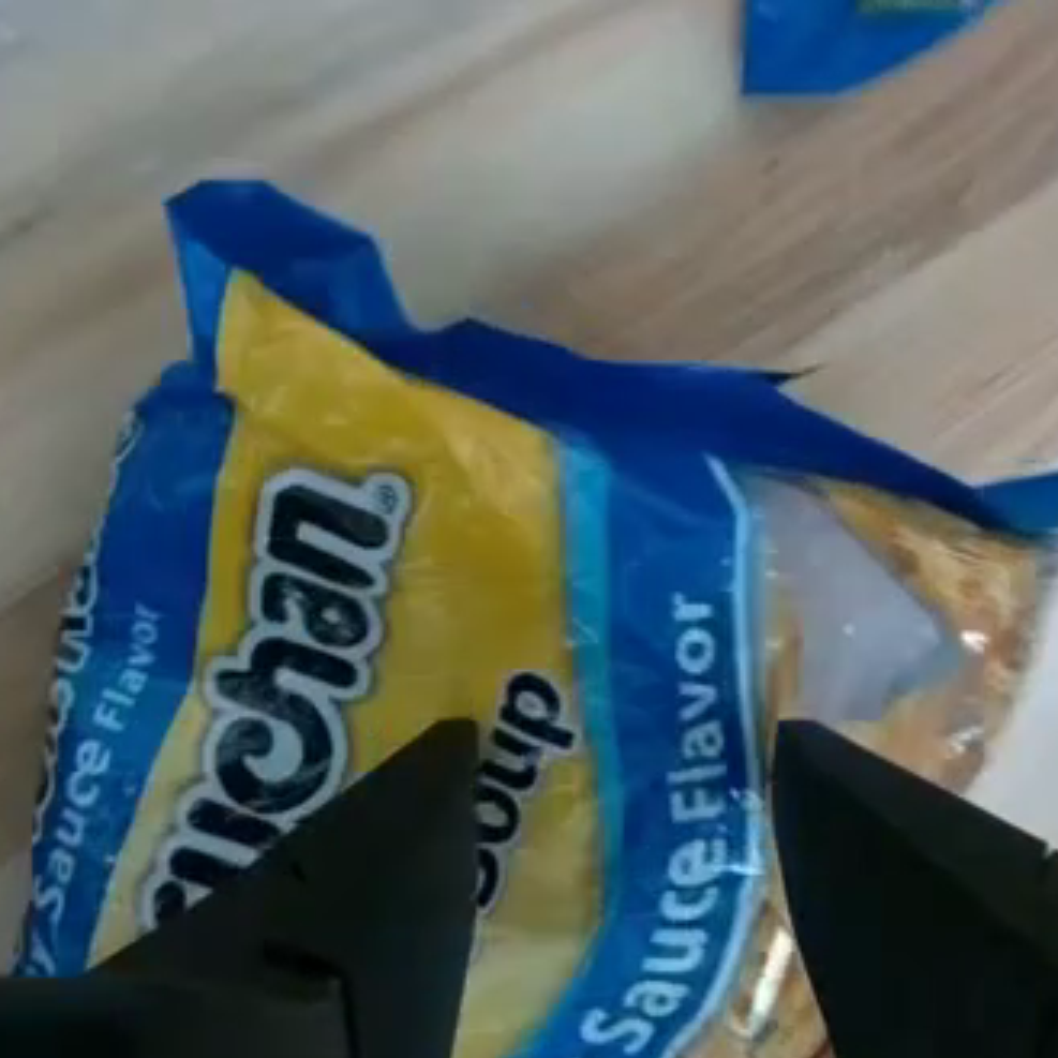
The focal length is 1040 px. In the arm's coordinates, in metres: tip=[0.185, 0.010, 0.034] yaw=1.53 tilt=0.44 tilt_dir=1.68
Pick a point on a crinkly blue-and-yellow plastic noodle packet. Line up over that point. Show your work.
Crinkly blue-and-yellow plastic noodle packet: pixel (522, 741)
Spot straight below the gripper: (618, 763)
Error right in the picture: about -0.010 m
Error up in the picture: about 0.003 m
Picture right, in the arm's axes = (cos(yaw), sin(yaw)) = (cos(1.53), sin(1.53)) = (0.041, 0.999)
Picture up, in the arm's axes = (-sin(yaw), cos(yaw)) = (-0.999, 0.041)
Move = error right * picture right + error up * picture up = -0.010 * (0.041, 0.999) + 0.003 * (-0.999, 0.041) = (-0.003, -0.010) m
New position = tip + move = (0.185, 0.010) + (-0.003, -0.010) = (0.182, 0.000) m
Distance to move = sqrt((-0.003)^2 + (-0.010)^2) = 0.010 m
Lined up to begin with (within 0.02 m)? 0.010 < 0.02, so yes
